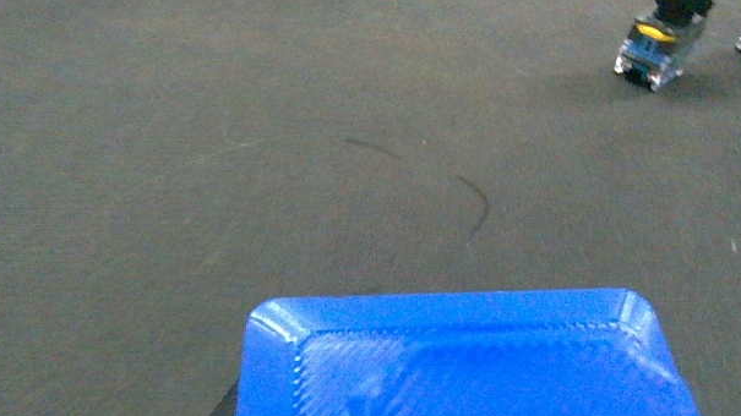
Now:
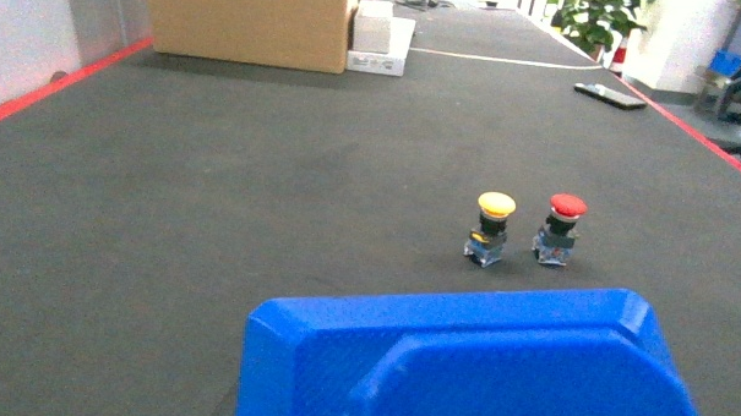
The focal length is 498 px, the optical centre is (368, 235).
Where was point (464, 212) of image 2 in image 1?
out of view
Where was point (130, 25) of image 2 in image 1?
out of view
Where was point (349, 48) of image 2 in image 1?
out of view
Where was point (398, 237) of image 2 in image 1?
[490, 54]
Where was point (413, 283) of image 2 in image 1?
[532, 132]
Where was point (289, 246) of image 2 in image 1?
[306, 89]
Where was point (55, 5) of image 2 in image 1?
out of view
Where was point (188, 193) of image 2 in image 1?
[139, 22]
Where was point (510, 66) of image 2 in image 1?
out of view
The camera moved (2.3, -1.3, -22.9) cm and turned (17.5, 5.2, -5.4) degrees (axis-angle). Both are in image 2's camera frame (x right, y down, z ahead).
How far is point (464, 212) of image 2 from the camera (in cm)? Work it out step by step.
Match in image 1: out of view, so can't triangulate
Depth by eye ≈ 67.7 cm
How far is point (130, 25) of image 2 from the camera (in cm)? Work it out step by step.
Match in image 1: out of view, so can't triangulate
Depth by eye ≈ 124.4 cm
